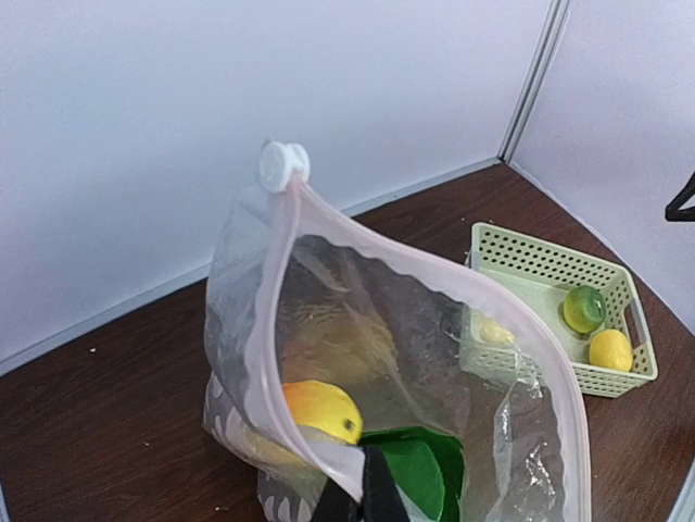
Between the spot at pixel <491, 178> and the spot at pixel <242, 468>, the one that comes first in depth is the spot at pixel <242, 468>.
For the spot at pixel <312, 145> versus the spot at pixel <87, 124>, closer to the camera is the spot at pixel <87, 124>.
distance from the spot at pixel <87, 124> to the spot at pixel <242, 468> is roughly 401 millimetres
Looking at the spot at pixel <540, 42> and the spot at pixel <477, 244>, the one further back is the spot at pixel <540, 42>.
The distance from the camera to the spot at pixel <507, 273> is 560 millimetres.
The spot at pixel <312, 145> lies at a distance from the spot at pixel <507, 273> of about 364 millimetres.
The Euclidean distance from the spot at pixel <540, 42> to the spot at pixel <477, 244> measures 528 millimetres.
